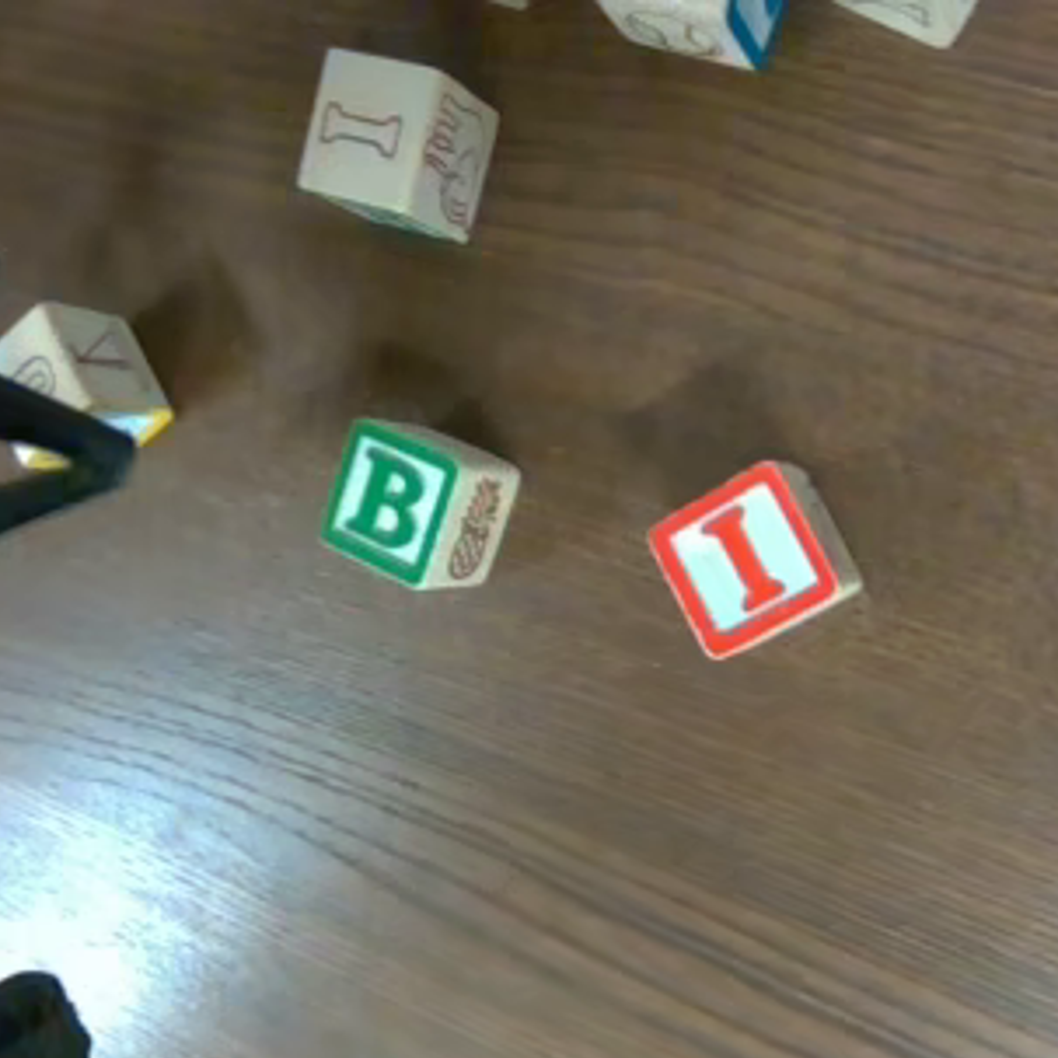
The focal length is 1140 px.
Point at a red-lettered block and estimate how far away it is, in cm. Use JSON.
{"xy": [755, 563], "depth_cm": 22.1}
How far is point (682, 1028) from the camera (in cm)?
26.7
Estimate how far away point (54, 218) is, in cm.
32.1
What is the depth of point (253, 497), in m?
0.30
